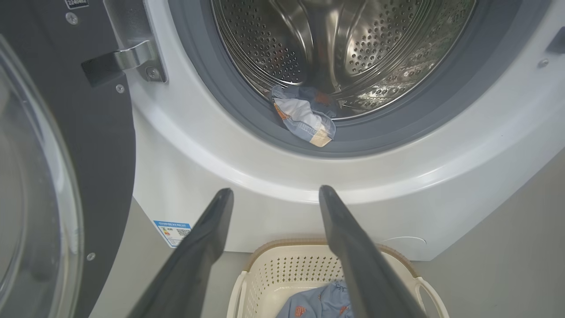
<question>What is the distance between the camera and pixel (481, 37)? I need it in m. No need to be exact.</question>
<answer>Around 0.20m.</answer>
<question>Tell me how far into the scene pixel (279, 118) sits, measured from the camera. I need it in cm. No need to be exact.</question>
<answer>Around 28cm.</answer>
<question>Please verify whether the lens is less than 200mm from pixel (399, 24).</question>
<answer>No.</answer>
